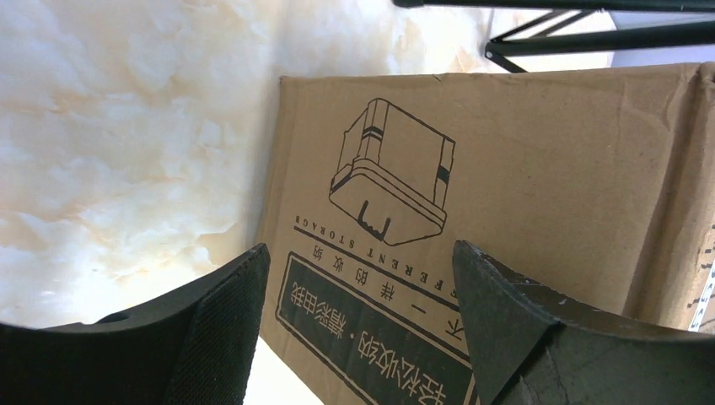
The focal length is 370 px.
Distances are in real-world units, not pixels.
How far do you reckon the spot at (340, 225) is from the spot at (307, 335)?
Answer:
roughly 2.6 inches
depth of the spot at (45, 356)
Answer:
roughly 1.8 inches
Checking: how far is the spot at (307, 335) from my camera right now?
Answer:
roughly 8.1 inches
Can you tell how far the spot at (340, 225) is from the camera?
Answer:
roughly 7.7 inches
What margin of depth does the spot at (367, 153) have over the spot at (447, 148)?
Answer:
roughly 1.3 inches
